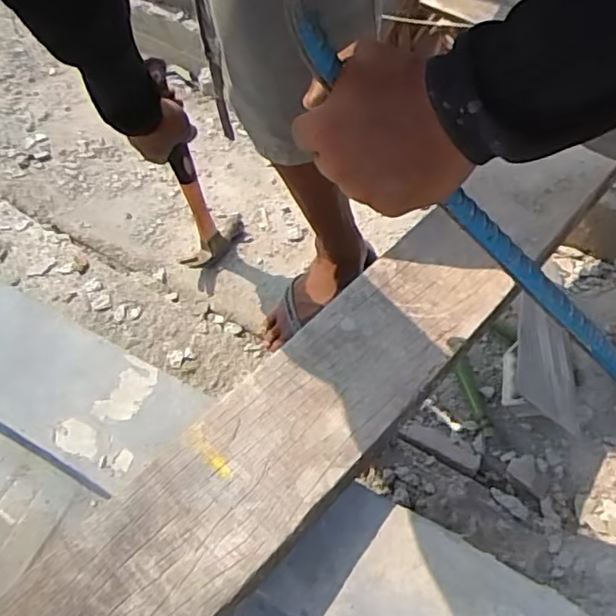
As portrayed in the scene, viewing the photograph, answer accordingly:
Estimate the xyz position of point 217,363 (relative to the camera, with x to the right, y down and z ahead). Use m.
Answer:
(-0.108, 0.067, 0.717)

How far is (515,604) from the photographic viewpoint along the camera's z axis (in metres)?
0.46

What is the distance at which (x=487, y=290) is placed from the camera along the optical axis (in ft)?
1.86

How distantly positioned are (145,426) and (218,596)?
0.622 feet

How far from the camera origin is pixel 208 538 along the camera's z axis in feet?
1.43

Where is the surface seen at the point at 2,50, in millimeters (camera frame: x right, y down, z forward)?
(-639, -540, 1251)

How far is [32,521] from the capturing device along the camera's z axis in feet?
1.90

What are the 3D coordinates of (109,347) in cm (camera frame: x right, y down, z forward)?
(-19.6, 3.9, 58.9)

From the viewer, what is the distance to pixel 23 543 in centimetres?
56.9

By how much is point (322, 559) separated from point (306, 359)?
16.5 cm

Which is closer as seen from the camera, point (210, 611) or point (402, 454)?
point (210, 611)

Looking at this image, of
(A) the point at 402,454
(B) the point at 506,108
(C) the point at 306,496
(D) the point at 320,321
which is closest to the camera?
(B) the point at 506,108

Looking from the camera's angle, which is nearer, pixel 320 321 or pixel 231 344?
pixel 320 321

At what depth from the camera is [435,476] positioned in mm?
674

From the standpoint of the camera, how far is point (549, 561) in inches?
24.07

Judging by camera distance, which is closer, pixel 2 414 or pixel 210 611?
pixel 210 611

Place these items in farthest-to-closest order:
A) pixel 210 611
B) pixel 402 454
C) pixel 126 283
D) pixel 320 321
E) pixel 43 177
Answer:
pixel 43 177, pixel 126 283, pixel 402 454, pixel 320 321, pixel 210 611

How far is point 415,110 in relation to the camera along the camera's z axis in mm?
355

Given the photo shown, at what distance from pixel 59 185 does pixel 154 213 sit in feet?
0.62

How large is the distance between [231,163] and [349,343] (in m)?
0.59

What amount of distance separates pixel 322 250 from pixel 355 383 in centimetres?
30.5

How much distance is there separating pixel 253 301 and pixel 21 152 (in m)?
0.54

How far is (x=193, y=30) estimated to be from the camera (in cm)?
109.4
